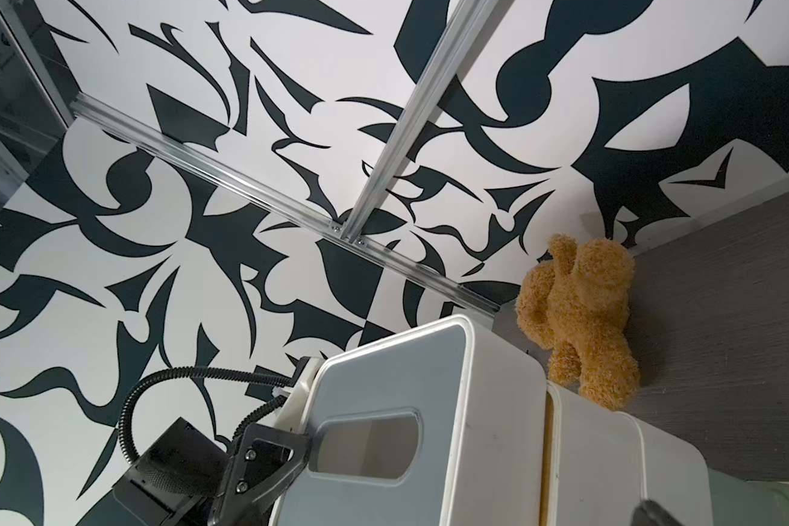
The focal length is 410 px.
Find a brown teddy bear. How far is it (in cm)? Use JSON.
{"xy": [575, 273], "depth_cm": 52.7}
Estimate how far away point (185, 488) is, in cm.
32.9
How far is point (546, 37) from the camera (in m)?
0.440
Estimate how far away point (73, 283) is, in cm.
69.4
